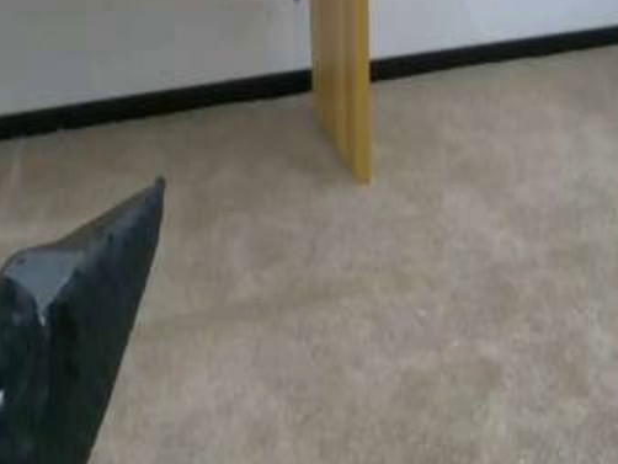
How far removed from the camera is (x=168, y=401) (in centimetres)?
82.0

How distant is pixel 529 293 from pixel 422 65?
798 millimetres

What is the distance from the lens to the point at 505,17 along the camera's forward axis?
5.340ft

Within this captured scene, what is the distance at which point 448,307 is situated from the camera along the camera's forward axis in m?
0.927

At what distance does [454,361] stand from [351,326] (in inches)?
6.32

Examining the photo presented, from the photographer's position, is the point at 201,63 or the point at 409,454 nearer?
the point at 409,454

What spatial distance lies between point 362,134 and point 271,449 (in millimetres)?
584

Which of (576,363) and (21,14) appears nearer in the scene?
(576,363)

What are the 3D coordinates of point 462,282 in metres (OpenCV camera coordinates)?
(0.254, 0.062, 0.970)

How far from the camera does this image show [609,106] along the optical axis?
4.642ft

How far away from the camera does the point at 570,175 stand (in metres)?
1.196

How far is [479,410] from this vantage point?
2.538 feet

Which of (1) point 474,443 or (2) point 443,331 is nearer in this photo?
(1) point 474,443

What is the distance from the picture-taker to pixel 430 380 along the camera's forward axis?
81.9 cm

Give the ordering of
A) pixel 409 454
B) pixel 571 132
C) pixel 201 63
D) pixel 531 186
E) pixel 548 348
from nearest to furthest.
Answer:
pixel 409 454, pixel 548 348, pixel 531 186, pixel 571 132, pixel 201 63

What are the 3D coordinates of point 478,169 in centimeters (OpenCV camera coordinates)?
(35.9, -10.0, 123.5)

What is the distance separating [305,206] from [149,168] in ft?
1.221

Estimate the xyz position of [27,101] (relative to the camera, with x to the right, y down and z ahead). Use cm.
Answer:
(-66.7, -23.5, 146.1)

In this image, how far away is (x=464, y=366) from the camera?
83.3 cm

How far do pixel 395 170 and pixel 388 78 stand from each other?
0.416 metres

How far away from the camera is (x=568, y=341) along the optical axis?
854mm

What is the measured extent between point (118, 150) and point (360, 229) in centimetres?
61.3

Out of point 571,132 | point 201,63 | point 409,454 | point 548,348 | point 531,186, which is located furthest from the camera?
point 201,63
